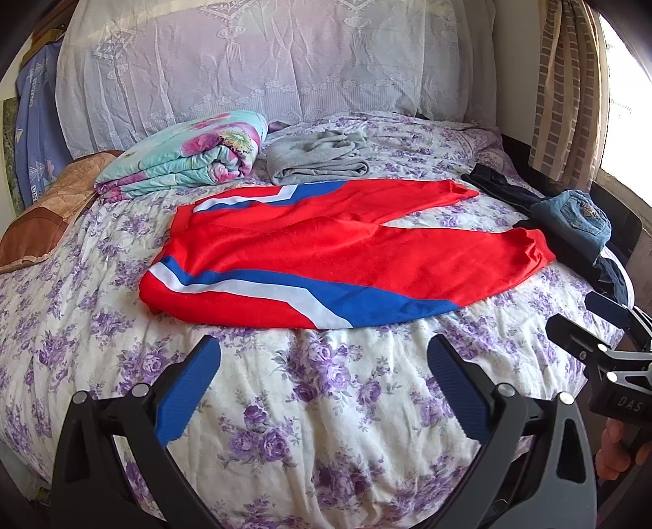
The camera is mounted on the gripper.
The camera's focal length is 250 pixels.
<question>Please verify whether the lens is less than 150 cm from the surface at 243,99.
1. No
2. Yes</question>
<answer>2</answer>
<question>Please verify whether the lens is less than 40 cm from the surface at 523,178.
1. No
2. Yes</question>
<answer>1</answer>
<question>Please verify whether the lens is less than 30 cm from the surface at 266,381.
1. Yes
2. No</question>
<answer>1</answer>
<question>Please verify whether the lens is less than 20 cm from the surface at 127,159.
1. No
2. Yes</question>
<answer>1</answer>
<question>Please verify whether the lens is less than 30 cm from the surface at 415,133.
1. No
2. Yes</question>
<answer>1</answer>
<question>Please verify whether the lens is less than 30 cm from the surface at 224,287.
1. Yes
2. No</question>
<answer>1</answer>
